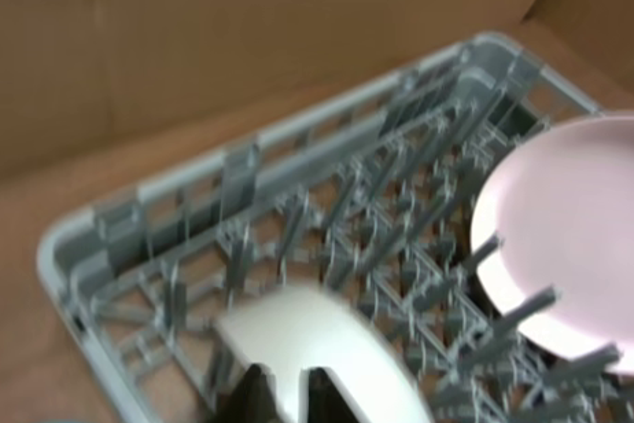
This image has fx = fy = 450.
1. How much space is there between your fingertips and the pale-pink plate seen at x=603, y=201 (cm)?
32.3 centimetres
